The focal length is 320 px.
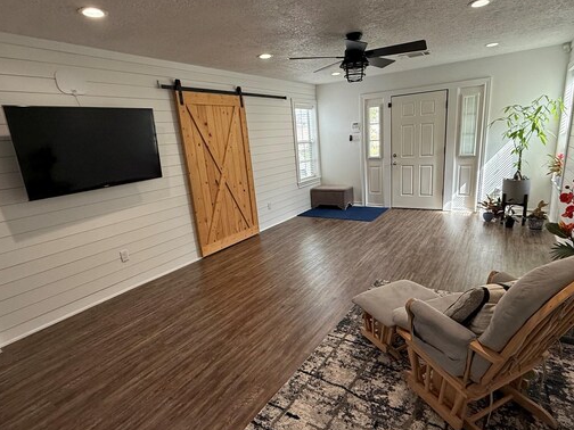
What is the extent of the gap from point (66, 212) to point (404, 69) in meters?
5.39

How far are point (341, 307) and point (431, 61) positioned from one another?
4.27m

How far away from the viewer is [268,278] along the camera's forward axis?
3658 millimetres

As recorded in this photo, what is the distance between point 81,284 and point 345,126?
522cm

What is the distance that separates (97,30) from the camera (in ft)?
9.12

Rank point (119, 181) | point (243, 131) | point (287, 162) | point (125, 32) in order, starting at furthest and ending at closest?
point (287, 162), point (243, 131), point (119, 181), point (125, 32)

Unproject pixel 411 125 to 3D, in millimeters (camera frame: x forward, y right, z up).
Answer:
(5805, 2284, 1619)

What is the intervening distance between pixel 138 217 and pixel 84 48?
1.71 m

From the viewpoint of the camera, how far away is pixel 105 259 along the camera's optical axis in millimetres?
3469

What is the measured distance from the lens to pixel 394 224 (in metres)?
5.24

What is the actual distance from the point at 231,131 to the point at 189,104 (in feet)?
2.48

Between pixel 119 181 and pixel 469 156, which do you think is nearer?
pixel 119 181

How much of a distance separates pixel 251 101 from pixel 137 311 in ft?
11.3

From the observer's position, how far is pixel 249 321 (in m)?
2.82

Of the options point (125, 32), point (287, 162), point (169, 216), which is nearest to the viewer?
point (125, 32)

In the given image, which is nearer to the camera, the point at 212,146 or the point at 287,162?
the point at 212,146

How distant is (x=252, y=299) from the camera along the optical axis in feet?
10.5

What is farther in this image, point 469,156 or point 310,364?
point 469,156

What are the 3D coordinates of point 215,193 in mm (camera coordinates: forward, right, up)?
(4613, -989, 290)

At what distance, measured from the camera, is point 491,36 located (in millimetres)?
3726

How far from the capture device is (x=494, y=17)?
3048mm

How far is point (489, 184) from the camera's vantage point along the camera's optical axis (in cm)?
535

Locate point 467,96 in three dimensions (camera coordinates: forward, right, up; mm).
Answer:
(5231, 2991, 1957)
